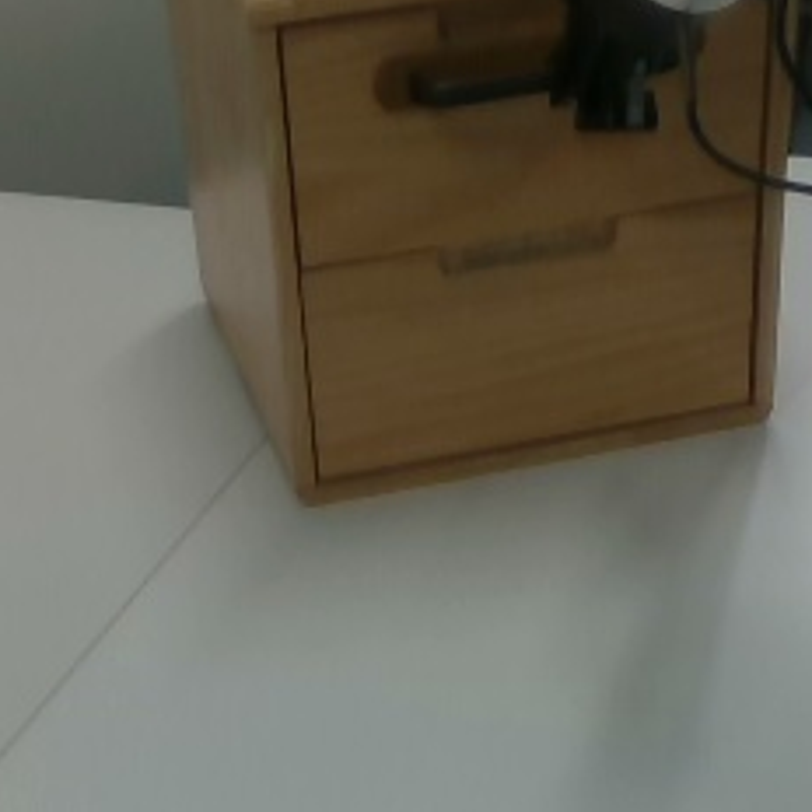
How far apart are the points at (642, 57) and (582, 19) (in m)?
0.074
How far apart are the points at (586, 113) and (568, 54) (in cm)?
6.5
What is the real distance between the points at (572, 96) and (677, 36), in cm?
11.8
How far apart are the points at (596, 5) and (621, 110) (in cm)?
6.3
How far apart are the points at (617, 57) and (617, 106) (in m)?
0.027
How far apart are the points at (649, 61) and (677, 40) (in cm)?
2.4
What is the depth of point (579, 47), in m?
1.257
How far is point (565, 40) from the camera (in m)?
1.247
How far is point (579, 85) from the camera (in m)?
1.228
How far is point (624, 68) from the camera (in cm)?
116.9
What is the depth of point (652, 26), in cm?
112.5
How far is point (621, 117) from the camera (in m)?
1.178
